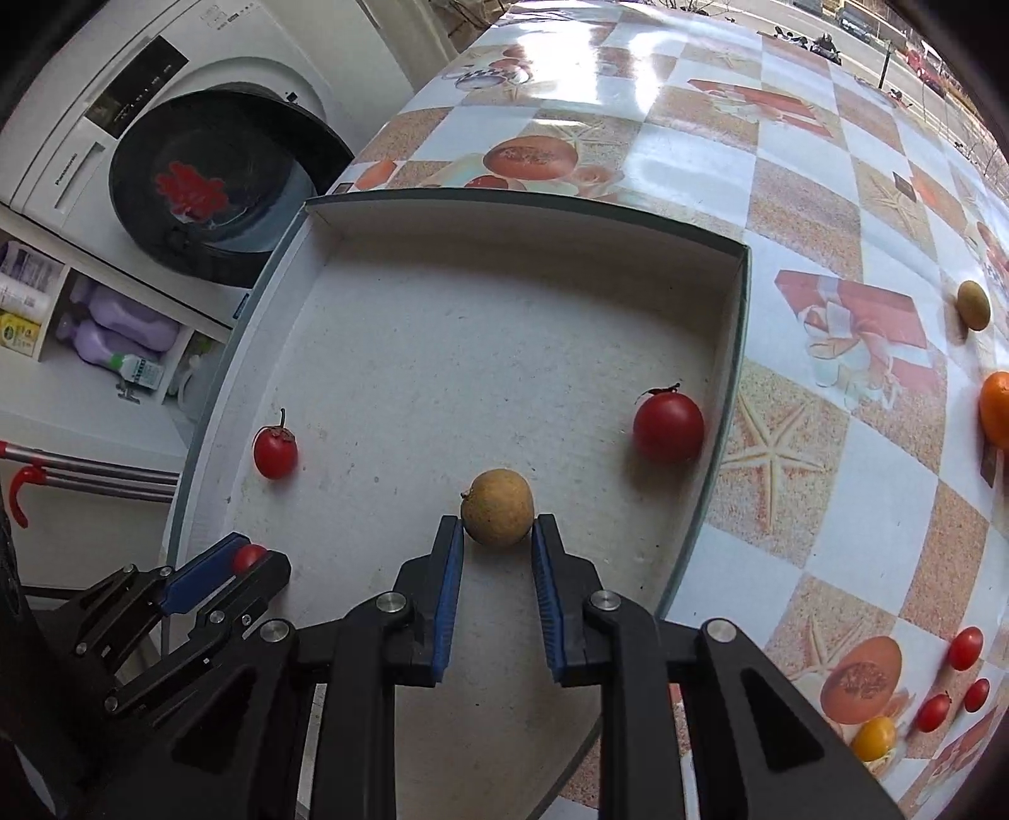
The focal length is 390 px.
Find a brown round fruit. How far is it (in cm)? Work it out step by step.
Location: (497, 506)
Edges: (497, 468), (497, 548)
Span in the image = 548 - 468 = 80 px
Real span ≈ 2.4 cm
Depth = focal length × real span / span in the image = 390 × 2.4 / 80 = 11.7 cm
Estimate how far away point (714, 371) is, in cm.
11.7
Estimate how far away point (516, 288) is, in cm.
15.2
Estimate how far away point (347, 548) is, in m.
0.149
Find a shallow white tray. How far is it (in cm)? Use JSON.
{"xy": [505, 221], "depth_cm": 13.9}
